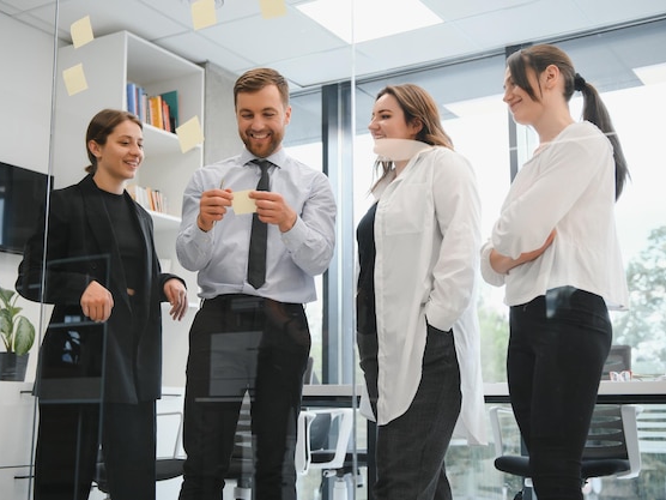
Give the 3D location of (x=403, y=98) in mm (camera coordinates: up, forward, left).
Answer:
(423, 2359, -196)

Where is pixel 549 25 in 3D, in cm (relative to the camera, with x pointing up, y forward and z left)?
(59, 222, -57)

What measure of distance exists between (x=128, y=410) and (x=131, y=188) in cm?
73

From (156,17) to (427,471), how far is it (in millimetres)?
1853

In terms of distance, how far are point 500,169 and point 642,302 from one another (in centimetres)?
48

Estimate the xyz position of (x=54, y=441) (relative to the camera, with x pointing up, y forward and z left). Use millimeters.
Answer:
(-655, 2858, 952)

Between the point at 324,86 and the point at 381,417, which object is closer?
the point at 381,417

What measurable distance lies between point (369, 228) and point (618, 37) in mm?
823

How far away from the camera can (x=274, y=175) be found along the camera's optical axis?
2.51 m

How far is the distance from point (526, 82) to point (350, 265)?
72cm

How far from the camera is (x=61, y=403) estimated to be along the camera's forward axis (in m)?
2.87

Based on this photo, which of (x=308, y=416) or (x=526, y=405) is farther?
(x=308, y=416)

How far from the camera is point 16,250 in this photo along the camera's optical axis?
121 inches

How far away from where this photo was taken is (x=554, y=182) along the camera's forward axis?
1986mm

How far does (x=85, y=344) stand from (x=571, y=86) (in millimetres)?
1767

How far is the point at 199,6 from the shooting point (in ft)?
9.48

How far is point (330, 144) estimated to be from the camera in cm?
256

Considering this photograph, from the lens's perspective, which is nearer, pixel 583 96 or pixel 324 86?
pixel 583 96

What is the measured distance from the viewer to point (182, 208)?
8.67 ft

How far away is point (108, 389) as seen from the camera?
9.16 feet

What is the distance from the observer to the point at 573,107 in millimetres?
2083
